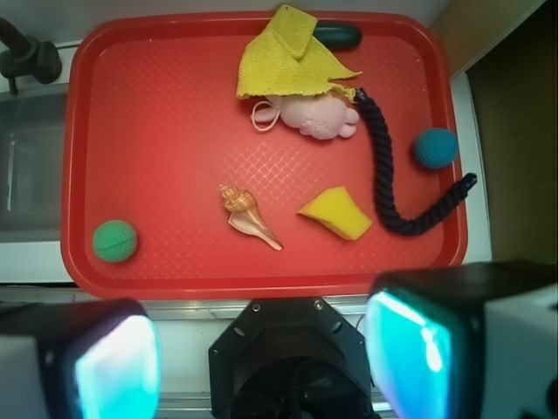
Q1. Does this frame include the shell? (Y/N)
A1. Y

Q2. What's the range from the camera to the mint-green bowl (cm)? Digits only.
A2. not in the image

